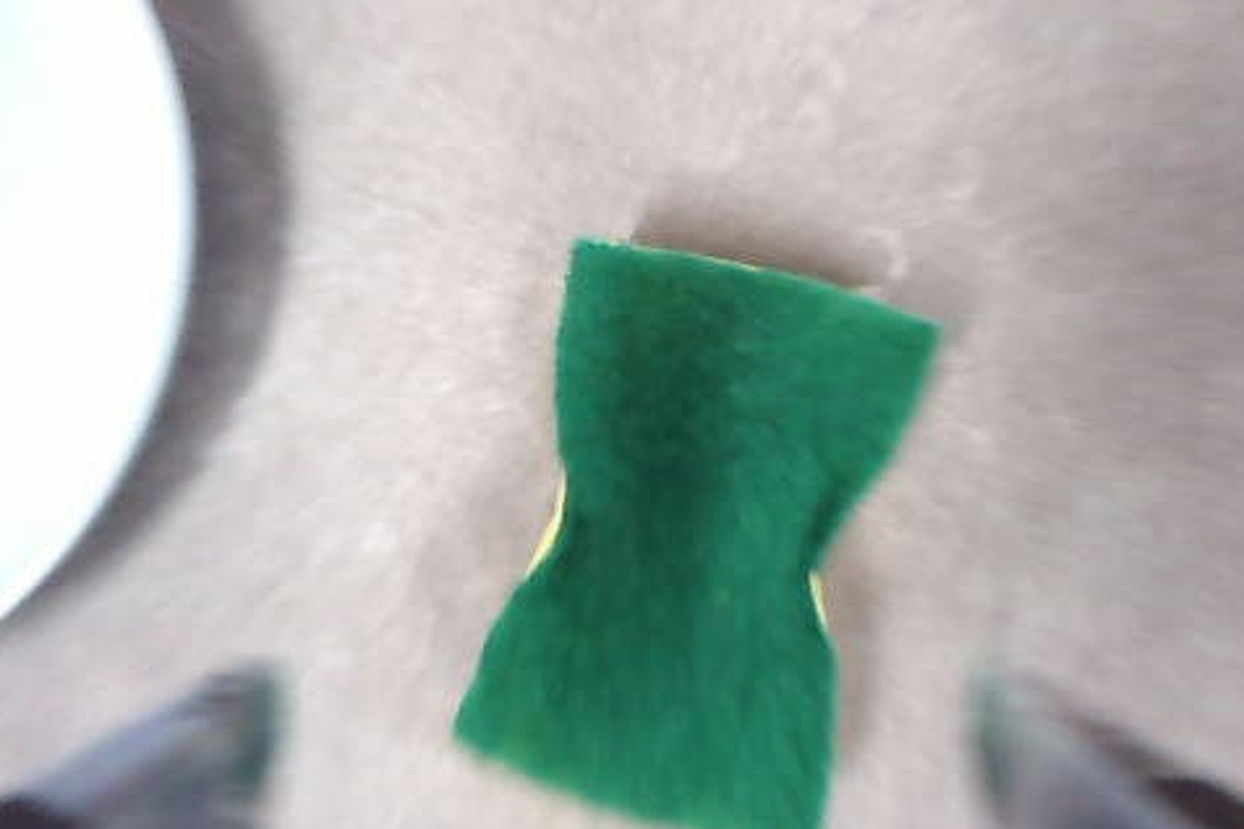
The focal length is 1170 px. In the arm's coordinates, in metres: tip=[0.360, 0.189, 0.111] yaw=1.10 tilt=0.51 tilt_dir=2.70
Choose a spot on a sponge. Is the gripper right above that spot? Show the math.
Sponge: pixel (733, 396)
Where the gripper would land: (631, 663)
Gap right in the image ≈ 0.018 m
Gap up in the image ≈ 0.047 m
Image right, in the arm's axes = (cos(yaw), sin(yaw)) = (cos(1.10), sin(1.10)) = (0.454, 0.891)
Image up, in the arm's axes = (-sin(yaw), cos(yaw)) = (-0.891, 0.454)
Move = gap right * image right + gap up * image up = 0.018 * (0.454, 0.891) + 0.047 * (-0.891, 0.454) = (-0.034, 0.037) m
Goal = tip + move = (0.360, 0.189) + (-0.034, 0.037) = (0.326, 0.226) m
Distance to move = sqrt((-0.034)^2 + 0.037^2) = 0.050 m
Lined up (within 0.02 m)? 0.050 >= 0.02, so no
